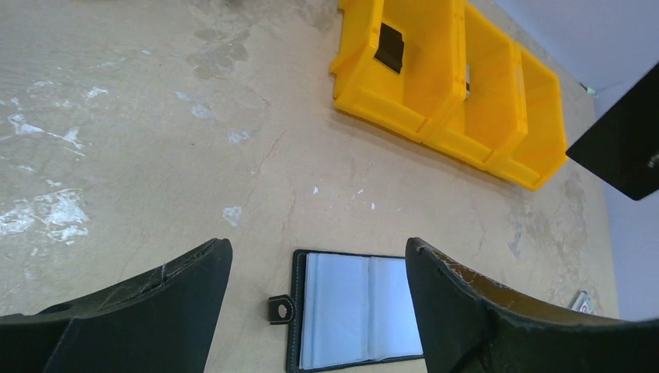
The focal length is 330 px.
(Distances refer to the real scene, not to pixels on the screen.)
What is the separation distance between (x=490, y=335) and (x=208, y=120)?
0.879 feet

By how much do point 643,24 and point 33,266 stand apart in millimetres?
970

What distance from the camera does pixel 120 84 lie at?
0.250 metres

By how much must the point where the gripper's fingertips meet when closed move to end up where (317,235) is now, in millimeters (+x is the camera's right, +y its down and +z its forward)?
(-8, 18, 167)

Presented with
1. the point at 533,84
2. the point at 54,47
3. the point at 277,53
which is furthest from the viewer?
the point at 533,84

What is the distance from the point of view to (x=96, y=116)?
237 millimetres

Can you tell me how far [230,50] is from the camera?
305 millimetres

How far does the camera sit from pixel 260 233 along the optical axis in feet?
0.939

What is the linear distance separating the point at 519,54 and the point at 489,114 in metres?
0.095

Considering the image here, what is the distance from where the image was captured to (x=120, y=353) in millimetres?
71

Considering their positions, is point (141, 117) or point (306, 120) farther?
point (306, 120)

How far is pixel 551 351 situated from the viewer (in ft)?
0.168

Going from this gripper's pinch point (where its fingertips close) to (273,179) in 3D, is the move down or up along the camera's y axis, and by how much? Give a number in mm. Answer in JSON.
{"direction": "up", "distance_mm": 34}

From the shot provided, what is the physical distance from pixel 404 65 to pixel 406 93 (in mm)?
44

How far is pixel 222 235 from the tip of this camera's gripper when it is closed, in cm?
14.7

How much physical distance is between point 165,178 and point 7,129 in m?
0.094

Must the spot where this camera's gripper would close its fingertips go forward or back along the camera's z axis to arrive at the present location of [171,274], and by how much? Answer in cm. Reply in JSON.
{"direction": "back", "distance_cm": 5.1}

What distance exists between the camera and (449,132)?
1.250 feet

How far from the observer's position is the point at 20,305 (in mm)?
198

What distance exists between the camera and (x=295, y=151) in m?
0.321

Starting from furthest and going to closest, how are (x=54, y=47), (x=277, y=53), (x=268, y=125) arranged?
(x=277, y=53), (x=268, y=125), (x=54, y=47)

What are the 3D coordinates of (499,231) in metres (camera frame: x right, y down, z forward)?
(0.236, 0.059, 0.476)

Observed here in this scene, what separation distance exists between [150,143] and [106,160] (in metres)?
0.031

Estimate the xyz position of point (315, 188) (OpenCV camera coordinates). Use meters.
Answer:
(-0.019, -0.001, 0.324)

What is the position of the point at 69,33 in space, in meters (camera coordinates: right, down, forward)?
(-0.191, -0.113, 0.238)

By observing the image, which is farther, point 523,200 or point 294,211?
point 523,200

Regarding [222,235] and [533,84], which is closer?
[222,235]
